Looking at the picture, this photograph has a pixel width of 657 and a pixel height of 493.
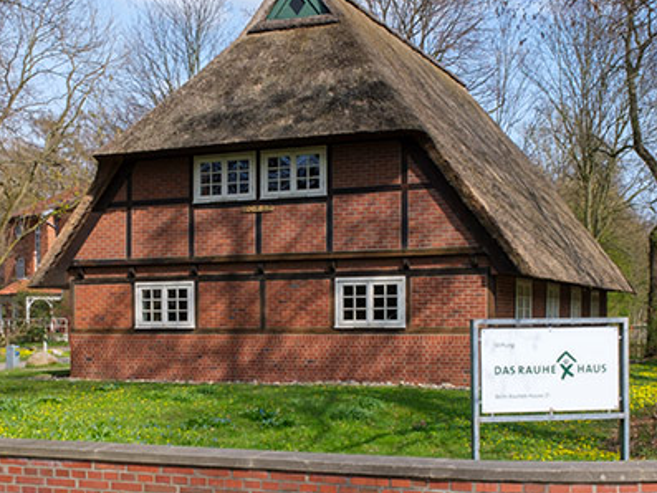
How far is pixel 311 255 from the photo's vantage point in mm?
15995

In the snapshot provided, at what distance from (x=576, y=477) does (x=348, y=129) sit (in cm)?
1092

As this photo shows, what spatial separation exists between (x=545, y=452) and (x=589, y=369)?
9.57 ft

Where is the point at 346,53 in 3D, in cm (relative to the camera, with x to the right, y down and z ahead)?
(38, -396, 1687)

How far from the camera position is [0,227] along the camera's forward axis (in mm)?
32309

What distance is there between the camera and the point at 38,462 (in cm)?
588

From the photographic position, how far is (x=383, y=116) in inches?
593

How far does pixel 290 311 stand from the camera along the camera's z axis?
16.2m

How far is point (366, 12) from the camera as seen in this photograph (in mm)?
21452

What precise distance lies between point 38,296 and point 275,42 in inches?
1086

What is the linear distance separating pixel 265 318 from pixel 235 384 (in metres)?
1.55

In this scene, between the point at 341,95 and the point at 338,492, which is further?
the point at 341,95

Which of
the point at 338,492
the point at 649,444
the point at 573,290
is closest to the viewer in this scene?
the point at 338,492

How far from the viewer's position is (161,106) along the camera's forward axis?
17643 millimetres

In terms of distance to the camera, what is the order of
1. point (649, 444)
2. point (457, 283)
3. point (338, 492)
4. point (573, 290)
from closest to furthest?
1. point (338, 492)
2. point (649, 444)
3. point (457, 283)
4. point (573, 290)

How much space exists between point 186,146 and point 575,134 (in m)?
20.9

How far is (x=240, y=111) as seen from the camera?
16.6 metres

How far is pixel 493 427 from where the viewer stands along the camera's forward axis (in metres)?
10.1

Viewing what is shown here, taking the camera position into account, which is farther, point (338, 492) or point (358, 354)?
point (358, 354)

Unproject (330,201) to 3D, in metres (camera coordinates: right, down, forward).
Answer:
(0.03, -0.89, 16.06)

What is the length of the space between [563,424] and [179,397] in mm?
5876

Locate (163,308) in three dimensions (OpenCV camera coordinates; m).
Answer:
(-3.53, 1.33, 17.19)

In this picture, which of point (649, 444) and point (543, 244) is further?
point (543, 244)
